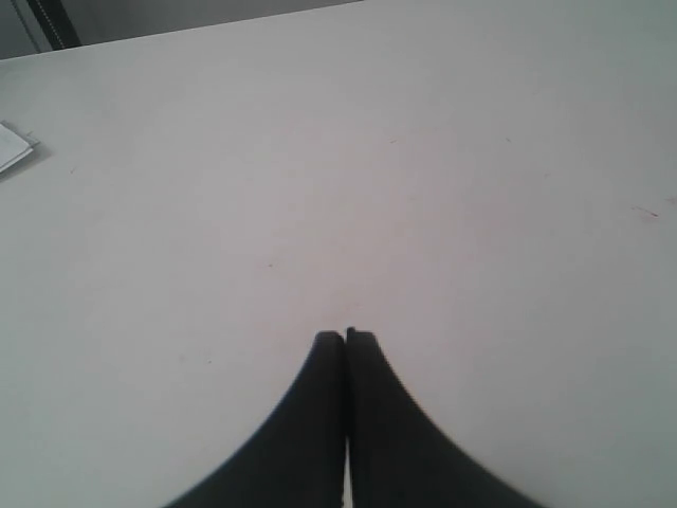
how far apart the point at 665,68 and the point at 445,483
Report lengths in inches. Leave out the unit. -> 21.9
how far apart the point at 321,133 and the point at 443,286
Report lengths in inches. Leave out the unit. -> 8.5
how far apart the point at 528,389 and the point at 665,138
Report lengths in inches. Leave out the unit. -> 10.7
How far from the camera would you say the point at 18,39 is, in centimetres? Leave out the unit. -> 98.2
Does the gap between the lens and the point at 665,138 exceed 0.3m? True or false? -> true
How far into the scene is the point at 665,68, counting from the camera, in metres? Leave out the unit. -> 0.495
